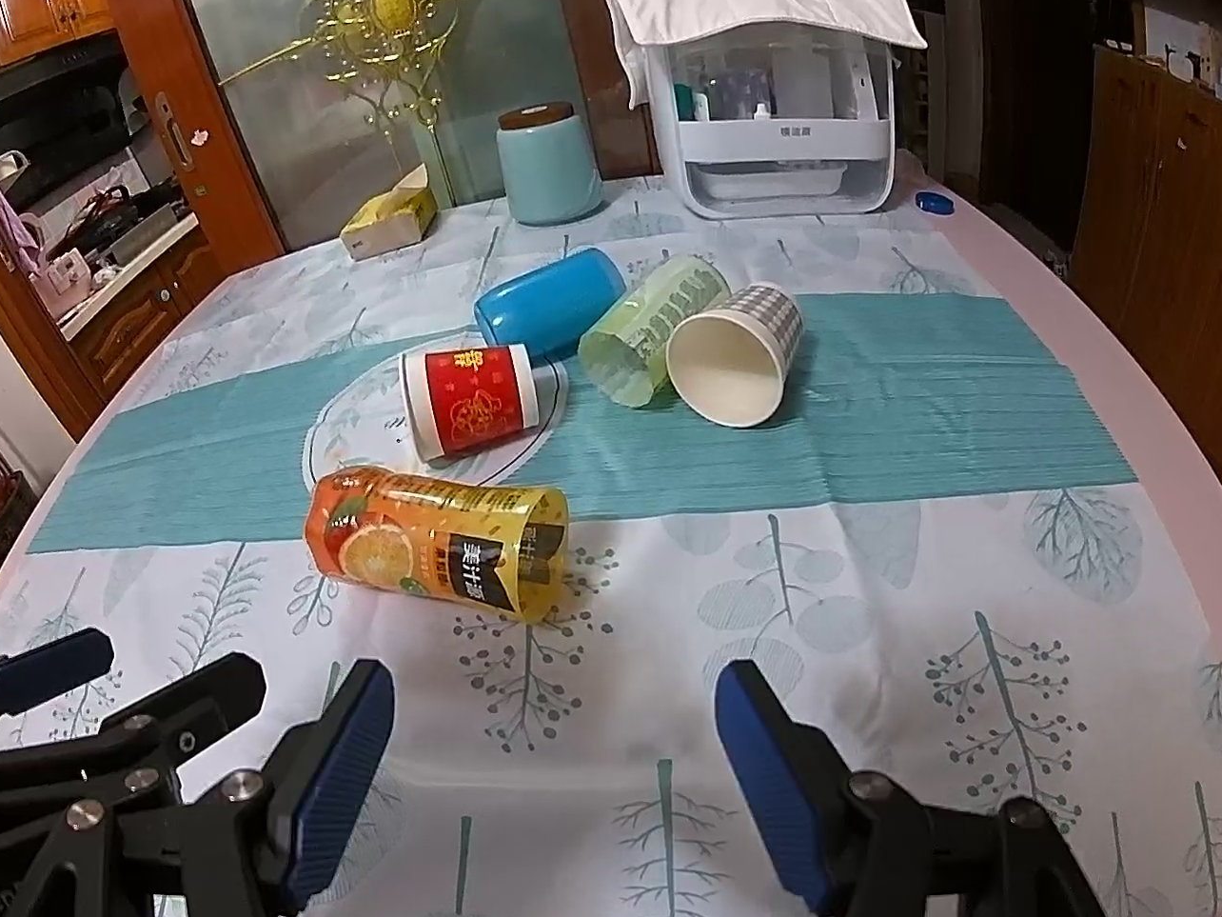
<question>With the camera turning leftward, would whatever is at the centre of the current view leave the shot later or earlier than the leaf-print cloth near x=982, y=647?</question>
<answer>Later.</answer>
<question>Suppose a tracker confused the two and placed the red paper cup near x=464, y=398 at the white checked paper cup near x=734, y=350's location. In the image, is its error toward the right or left?</question>
<answer>Right.</answer>
